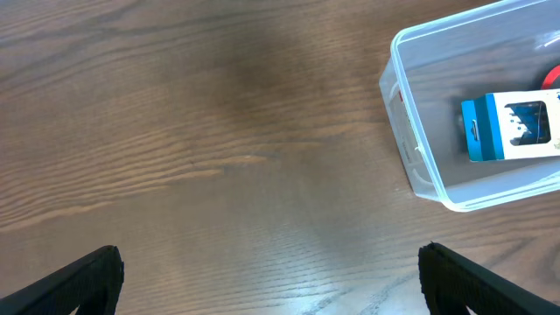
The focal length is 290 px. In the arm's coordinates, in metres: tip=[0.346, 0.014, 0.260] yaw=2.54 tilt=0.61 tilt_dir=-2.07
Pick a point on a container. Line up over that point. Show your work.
Container: at (483, 52)
Where the gripper would land: (294, 216)
Gap right in the picture ≈ 0.248 m
Gap up in the picture ≈ 0.216 m
Picture right, in the arm's axes = (cos(yaw), sin(yaw)) = (cos(2.54), sin(2.54)) = (-0.824, 0.566)
Picture up, in the arm's axes = (-sin(yaw), cos(yaw)) = (-0.566, -0.824)
Move = gap right * picture right + gap up * picture up = 0.248 * (-0.824, 0.566) + 0.216 * (-0.566, -0.824) = (-0.327, -0.038) m
New position = tip + move = (0.346, 0.014) + (-0.327, -0.038) = (0.019, -0.024) m
Distance to move = sqrt((-0.327)^2 + (-0.038)^2) = 0.329 m
Lined up already (within 0.02 m)? 0.329 >= 0.02, so no
